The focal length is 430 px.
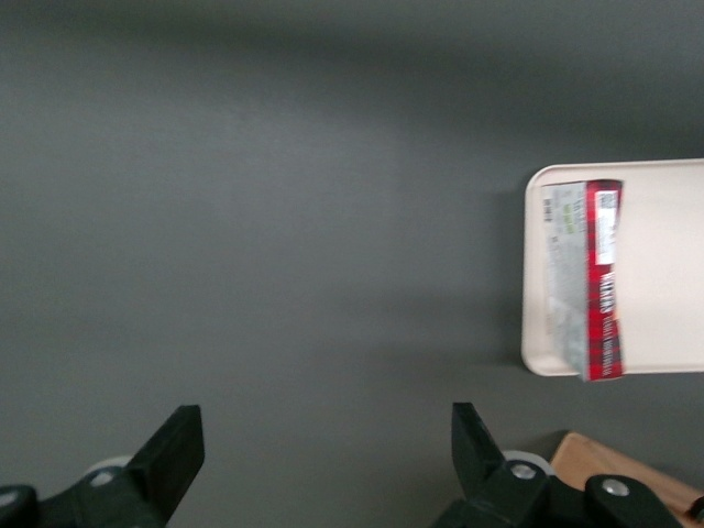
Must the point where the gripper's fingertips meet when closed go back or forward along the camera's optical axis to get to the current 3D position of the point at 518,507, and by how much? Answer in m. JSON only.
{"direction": "back", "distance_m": 0.075}

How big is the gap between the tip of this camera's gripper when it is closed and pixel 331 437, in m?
0.449

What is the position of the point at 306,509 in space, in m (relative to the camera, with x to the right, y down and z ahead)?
(-0.068, 0.335, 0.593)

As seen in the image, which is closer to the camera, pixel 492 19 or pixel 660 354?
pixel 492 19

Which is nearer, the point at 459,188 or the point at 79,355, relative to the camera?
the point at 459,188

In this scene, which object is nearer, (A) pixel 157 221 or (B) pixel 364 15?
(B) pixel 364 15

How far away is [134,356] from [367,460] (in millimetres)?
345

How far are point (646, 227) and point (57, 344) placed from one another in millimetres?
779

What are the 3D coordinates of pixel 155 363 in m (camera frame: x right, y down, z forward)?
(-0.268, 0.126, 0.570)

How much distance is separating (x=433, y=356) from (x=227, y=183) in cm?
34.7

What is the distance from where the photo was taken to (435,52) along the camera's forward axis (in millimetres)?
509

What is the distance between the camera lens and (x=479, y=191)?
52.9 centimetres

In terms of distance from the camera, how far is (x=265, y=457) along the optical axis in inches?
22.98

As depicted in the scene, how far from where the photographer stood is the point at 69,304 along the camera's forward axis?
1.847ft

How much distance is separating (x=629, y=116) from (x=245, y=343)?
55.7 centimetres

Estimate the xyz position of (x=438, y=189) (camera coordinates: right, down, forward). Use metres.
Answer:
(0.103, -0.099, 0.530)

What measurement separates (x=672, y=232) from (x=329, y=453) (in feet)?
1.722

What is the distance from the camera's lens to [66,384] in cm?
57.8

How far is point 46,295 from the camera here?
1.845 feet

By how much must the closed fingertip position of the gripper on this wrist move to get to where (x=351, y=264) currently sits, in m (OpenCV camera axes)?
(0.007, -0.059, 0.381)

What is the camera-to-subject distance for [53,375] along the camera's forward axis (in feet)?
1.892

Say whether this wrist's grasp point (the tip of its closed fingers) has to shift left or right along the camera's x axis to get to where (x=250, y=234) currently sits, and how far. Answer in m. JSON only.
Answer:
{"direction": "left", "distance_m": 0.122}

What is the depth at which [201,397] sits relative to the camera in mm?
575

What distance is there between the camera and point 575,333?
1.577 ft

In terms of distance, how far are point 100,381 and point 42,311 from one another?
120 mm
